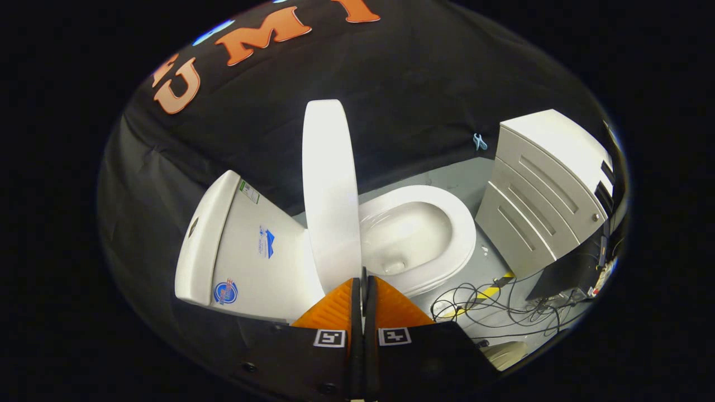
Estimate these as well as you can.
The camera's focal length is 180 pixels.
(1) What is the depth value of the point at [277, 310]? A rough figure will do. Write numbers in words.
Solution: twenty-nine centimetres
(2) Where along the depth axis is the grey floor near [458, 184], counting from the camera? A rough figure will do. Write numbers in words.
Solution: ninety-six centimetres
